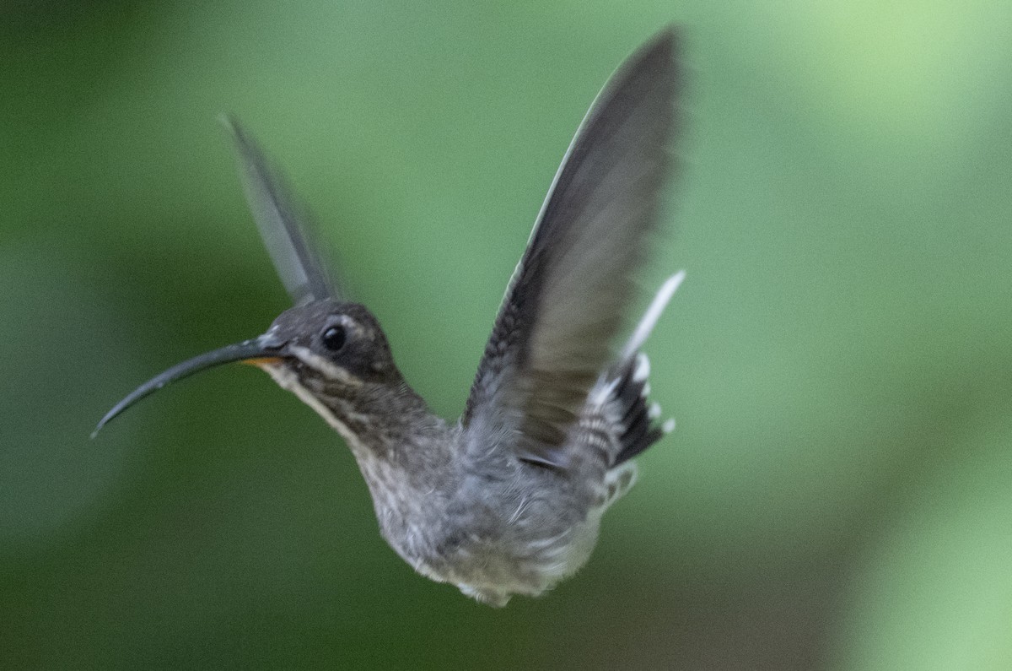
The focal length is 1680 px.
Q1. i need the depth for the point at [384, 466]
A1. 26.9 cm

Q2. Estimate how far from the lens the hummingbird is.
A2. 25.7 cm

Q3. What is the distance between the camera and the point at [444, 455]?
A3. 27.2 cm

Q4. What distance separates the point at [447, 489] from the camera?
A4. 26.9 cm

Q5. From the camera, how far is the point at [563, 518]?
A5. 28.8 cm

